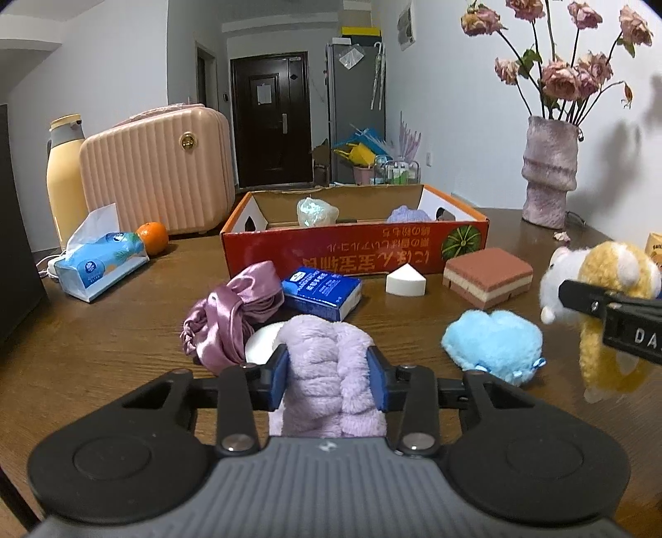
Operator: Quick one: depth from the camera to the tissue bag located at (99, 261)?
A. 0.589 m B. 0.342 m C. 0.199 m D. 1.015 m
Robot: B
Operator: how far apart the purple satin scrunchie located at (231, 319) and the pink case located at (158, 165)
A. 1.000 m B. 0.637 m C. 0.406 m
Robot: C
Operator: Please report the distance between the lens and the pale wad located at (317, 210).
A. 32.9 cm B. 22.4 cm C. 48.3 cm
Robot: C
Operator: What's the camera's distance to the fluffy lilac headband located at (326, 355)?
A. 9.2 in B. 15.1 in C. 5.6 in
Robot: C
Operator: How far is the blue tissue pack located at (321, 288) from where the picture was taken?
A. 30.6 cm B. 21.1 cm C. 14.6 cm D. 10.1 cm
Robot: A
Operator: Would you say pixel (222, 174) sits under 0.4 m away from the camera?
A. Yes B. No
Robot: B
